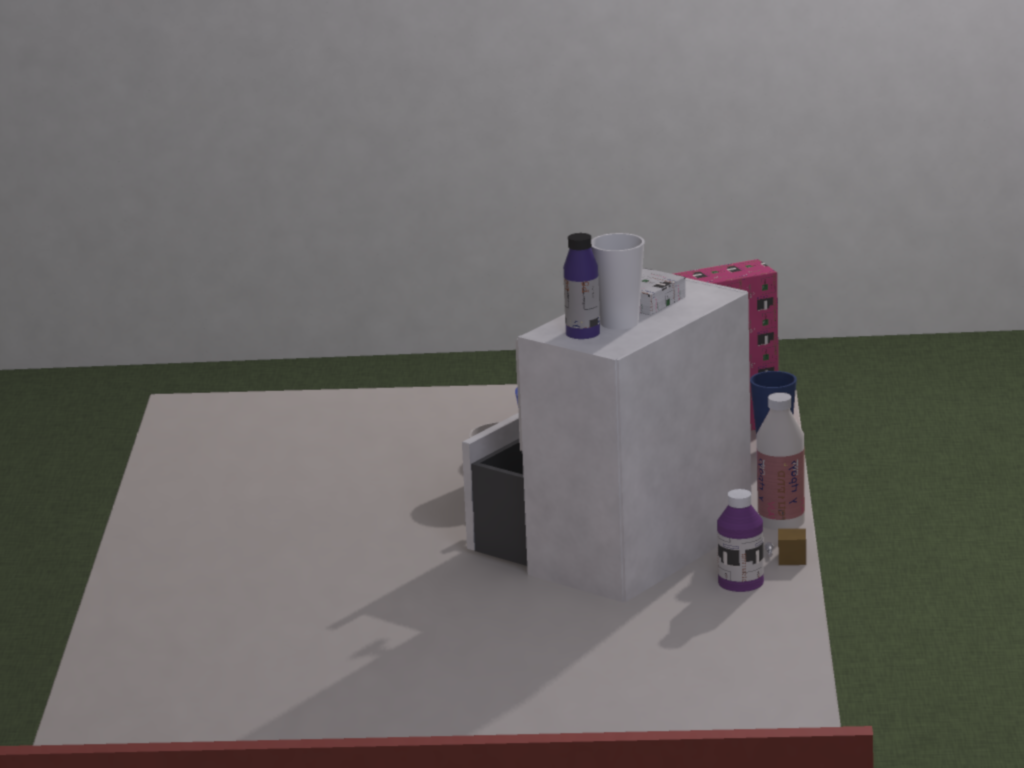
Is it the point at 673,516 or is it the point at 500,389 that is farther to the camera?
the point at 500,389

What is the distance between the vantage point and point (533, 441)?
4.441 meters

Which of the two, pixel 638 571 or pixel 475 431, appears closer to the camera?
pixel 638 571

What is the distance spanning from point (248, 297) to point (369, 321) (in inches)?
10.52

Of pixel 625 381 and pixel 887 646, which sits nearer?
pixel 625 381

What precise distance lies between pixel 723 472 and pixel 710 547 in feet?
0.332

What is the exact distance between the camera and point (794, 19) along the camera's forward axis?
23.912 feet

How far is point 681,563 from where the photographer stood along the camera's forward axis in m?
4.520

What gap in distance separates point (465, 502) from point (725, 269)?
1.923ft

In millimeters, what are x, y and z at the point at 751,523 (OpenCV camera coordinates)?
(305, 178, 4420)

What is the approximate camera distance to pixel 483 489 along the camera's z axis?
453.9 cm

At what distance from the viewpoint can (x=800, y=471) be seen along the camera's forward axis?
460.4cm

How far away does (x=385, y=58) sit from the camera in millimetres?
7315

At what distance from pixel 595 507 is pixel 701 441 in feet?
0.608

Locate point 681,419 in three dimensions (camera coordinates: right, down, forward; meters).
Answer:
(0.218, 0.046, 4.452)

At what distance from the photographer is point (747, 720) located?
4113 millimetres

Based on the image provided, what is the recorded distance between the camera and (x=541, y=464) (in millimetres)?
4445
